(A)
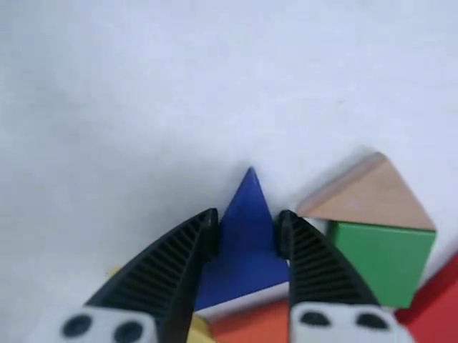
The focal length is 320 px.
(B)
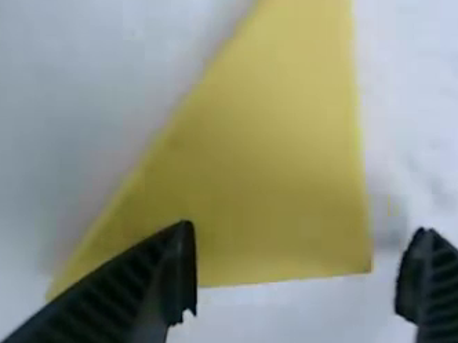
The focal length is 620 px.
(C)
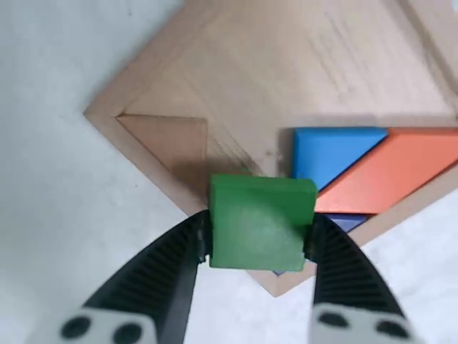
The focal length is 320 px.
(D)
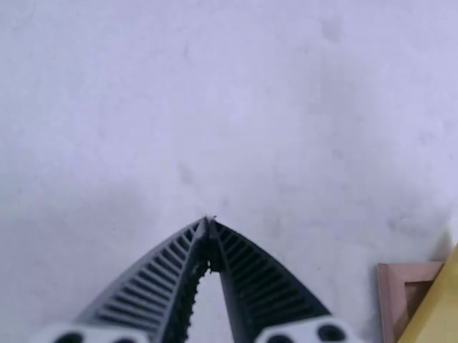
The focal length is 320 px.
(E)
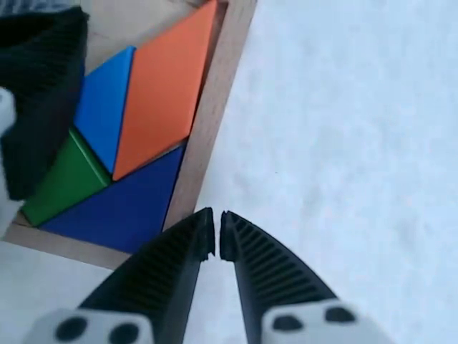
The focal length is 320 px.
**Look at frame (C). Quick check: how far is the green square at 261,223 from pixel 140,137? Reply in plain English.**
Around 6.0 cm, point to point.

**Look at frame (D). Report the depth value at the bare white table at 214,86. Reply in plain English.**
Roughly 17.6 cm.

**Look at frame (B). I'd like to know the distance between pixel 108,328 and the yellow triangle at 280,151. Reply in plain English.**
4.5 cm

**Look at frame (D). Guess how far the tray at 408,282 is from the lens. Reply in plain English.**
Roughly 17.3 cm from the viewpoint.

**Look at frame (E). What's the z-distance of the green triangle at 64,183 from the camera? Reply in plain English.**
It's roughly 12.4 cm from the lens.

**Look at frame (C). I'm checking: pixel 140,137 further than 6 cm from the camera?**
Yes.

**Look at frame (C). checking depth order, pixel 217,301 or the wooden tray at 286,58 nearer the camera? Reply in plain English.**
I'd say the wooden tray at 286,58.

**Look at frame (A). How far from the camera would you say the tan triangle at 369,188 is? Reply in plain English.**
The tan triangle at 369,188 sits about 10.3 cm away.

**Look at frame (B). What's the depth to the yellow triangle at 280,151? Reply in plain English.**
Depth: 11.8 cm.

